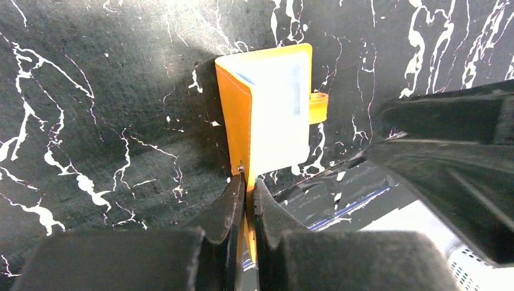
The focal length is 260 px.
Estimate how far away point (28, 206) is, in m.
0.167
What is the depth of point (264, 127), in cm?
20.3
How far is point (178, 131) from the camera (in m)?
0.188
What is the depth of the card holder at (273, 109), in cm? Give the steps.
Real size: about 9.7 cm
Opposite edges: (266, 50), (285, 166)
Size in pixels = sqrt((285 - 266)^2 + (166 - 50)^2) = 118 px
Depth = focal length * real size / size in pixels = 260 * 9.7 / 118 = 21.4 cm
